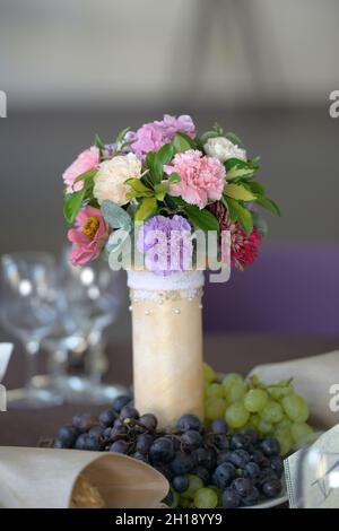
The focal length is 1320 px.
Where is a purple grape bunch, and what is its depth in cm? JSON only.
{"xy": [185, 454], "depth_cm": 131.1}
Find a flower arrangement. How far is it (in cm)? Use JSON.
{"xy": [165, 193], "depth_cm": 134.2}
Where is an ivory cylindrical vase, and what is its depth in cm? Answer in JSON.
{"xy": [167, 344], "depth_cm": 140.8}
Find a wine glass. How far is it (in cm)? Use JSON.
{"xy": [89, 327], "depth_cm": 190.1}
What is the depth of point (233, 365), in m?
1.795
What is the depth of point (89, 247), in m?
1.381
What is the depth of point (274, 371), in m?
1.564
